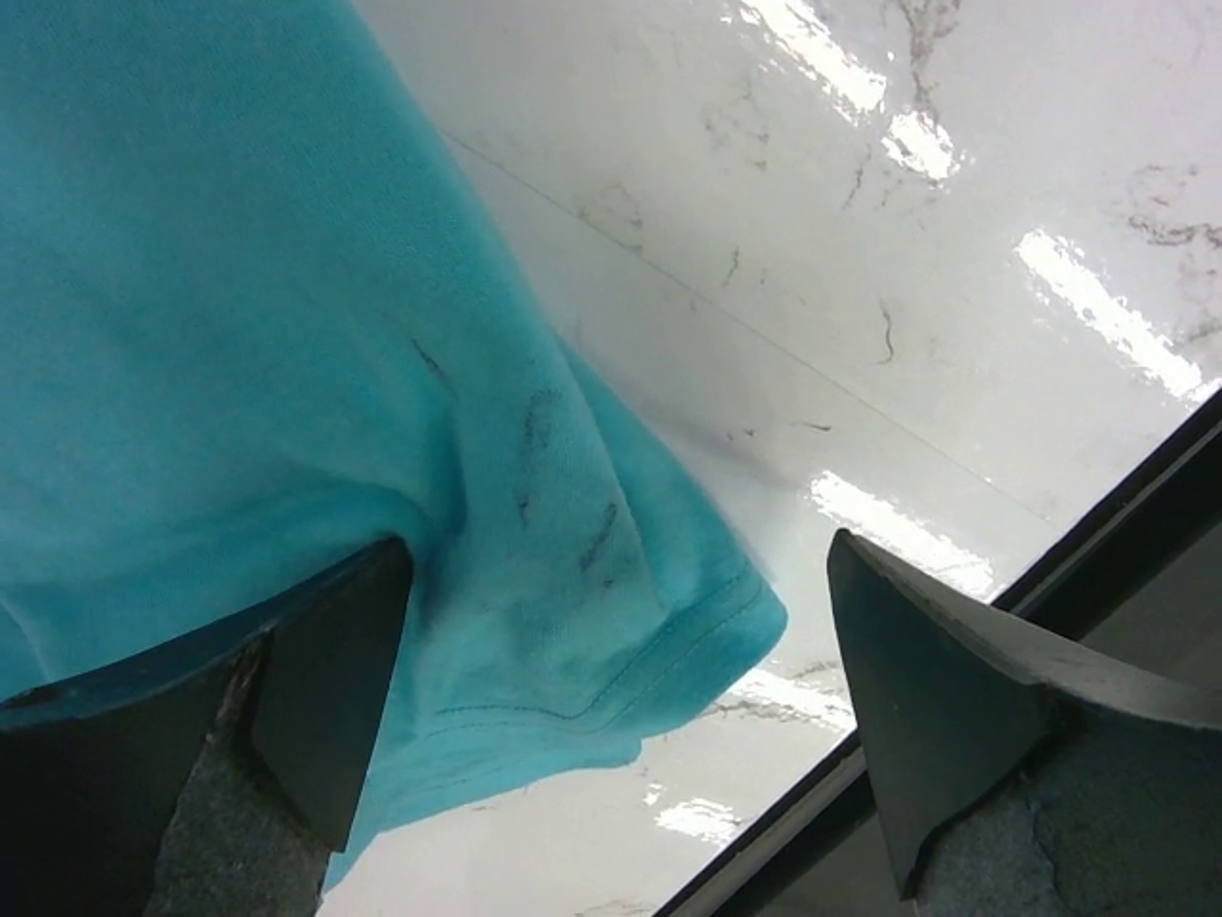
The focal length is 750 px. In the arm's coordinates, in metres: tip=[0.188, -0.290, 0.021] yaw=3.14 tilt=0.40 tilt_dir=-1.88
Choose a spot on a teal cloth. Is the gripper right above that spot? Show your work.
Teal cloth: at (281, 354)
Going straight down, the gripper lands at: (613, 555)
Error right in the picture ≈ -0.055 m
Error up in the picture ≈ 0.044 m
Picture right, in the arm's axes = (cos(yaw), sin(yaw)) = (cos(3.14), sin(3.14)) = (-1.000, 0.002)
Picture up, in the arm's axes = (-sin(yaw), cos(yaw)) = (-0.002, -1.000)
Move = error right * picture right + error up * picture up = -0.055 * (-1.000, 0.002) + 0.044 * (-0.002, -1.000) = (0.055, -0.044) m
Goal = tip + move = (0.188, -0.290) + (0.055, -0.044) = (0.243, -0.334) m
Length of the move = sqrt(0.055^2 + (-0.044)^2) = 0.070 m
Lined up (within 0.02 m)? 0.070 >= 0.02, so no
